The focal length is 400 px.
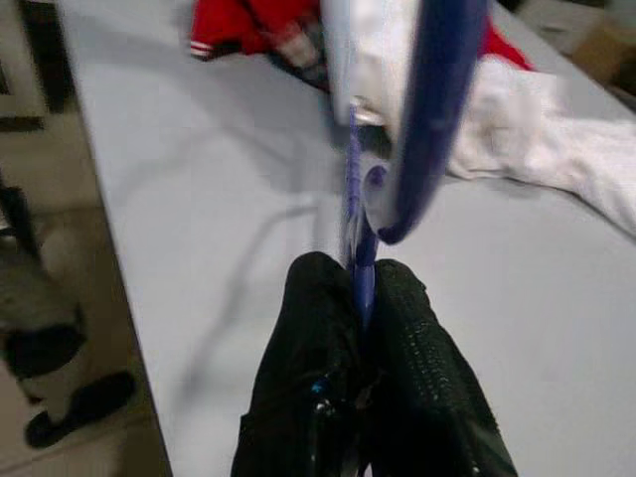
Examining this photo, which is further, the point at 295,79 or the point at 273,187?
the point at 295,79

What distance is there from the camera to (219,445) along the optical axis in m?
0.162

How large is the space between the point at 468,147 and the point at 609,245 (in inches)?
5.51

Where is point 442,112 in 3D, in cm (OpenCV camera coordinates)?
(1.5, -1.5, 4.9)

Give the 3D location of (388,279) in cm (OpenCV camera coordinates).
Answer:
(1.3, 0.8, 8.0)

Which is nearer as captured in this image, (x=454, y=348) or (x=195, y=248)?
(x=454, y=348)

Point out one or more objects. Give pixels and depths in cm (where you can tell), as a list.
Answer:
- desk (219, 199): 23.4 cm
- blue hanger (429, 119)

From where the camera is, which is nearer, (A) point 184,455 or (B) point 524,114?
(A) point 184,455

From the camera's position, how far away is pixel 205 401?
17.0 cm

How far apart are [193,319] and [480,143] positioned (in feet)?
0.830

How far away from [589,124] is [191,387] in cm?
46.8

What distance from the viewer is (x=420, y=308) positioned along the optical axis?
2.85 inches

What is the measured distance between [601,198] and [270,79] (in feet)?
0.977

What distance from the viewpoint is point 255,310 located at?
199mm

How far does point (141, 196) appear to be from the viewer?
222mm

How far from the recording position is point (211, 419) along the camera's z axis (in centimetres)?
16.6

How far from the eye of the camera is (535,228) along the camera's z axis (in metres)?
0.304

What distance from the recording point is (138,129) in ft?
0.823
